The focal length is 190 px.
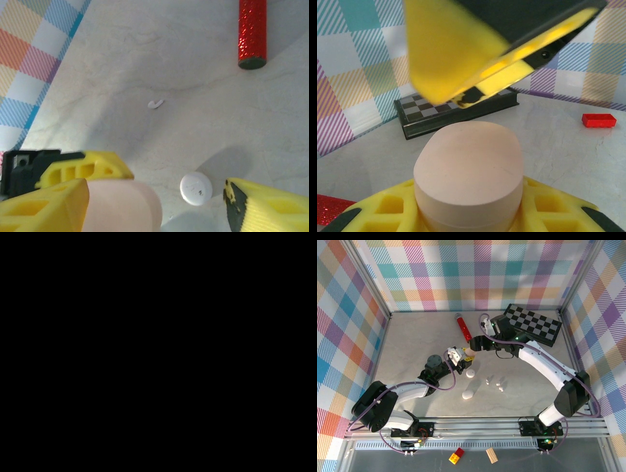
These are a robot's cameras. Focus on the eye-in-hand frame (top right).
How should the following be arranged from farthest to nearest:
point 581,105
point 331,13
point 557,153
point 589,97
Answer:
point 589,97 → point 581,105 → point 331,13 → point 557,153

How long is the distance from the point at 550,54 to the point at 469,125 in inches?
3.51

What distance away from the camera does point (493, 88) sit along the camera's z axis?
139 millimetres

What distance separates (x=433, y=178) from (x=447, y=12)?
4.8 centimetres

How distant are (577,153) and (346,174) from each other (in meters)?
0.480

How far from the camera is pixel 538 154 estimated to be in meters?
0.395

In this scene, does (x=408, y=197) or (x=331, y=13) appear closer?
(x=408, y=197)

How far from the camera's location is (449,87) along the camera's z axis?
2.42 inches

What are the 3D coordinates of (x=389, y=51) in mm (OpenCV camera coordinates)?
(-234, -193, 558)

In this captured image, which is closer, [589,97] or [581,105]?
[581,105]

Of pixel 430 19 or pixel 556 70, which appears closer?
pixel 430 19

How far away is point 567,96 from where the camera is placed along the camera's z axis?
0.665 meters

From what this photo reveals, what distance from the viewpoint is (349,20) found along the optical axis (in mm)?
457

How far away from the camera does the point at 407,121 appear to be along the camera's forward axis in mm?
480

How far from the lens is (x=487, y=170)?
62 mm

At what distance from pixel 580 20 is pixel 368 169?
0.441 meters

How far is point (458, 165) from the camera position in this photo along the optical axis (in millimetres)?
64

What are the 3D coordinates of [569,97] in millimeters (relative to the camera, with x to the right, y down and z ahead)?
(352, -68, 664)

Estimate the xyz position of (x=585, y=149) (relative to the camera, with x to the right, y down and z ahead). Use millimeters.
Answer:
(246, 70, 397)

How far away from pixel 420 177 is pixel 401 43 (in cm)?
61.0

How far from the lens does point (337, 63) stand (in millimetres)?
455

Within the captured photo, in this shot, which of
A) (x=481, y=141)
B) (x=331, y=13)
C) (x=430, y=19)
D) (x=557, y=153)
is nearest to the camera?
(x=430, y=19)

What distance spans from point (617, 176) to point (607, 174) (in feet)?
0.050
